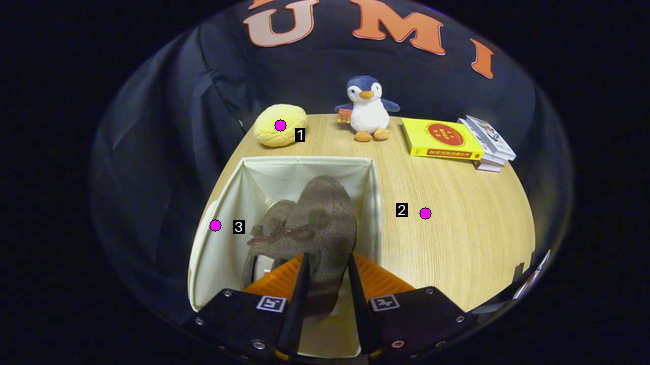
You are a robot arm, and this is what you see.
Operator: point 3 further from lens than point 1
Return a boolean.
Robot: False
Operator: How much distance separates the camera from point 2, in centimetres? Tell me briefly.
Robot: Depth: 33.5 cm.
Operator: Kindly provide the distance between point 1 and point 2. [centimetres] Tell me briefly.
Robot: Looks like 44.8 cm.
